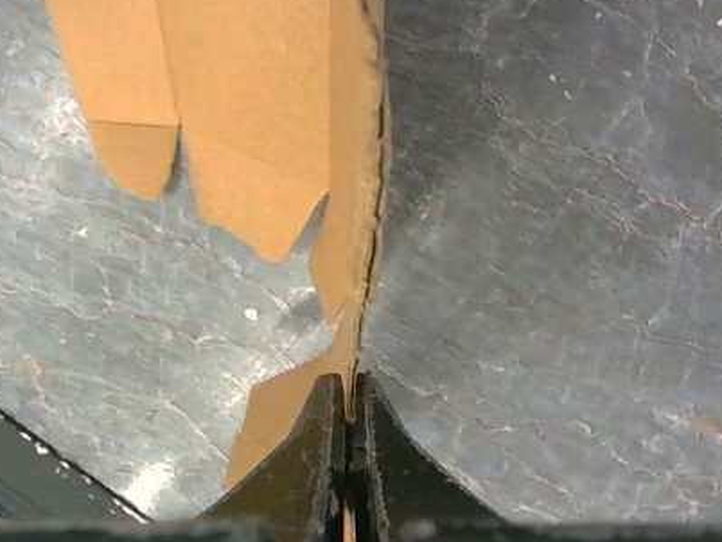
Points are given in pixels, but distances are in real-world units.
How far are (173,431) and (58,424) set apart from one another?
6.9 centimetres

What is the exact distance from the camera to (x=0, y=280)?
1.250ft

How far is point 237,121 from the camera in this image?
0.31 meters

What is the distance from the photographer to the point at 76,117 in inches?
13.84

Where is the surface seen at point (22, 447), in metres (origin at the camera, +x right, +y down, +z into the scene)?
(-0.203, 0.106, 0.413)

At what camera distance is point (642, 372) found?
37.9 cm

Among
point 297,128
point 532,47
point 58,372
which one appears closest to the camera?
point 297,128

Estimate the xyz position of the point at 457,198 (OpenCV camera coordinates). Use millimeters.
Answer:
(48, -36, 355)

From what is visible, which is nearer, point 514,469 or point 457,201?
point 457,201

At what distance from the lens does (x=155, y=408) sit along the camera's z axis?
1.316 feet

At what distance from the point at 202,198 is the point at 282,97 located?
0.08 meters

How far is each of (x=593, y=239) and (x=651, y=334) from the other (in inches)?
2.50

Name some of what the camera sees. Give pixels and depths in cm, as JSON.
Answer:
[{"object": "cardboard sheet", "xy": [236, 34], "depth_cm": 28.7}]

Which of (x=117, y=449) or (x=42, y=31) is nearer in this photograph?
(x=42, y=31)

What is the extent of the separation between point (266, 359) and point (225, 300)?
40 millimetres

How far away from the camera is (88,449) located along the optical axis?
412 millimetres

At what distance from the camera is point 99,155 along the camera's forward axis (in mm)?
356

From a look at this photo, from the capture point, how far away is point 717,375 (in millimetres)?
378
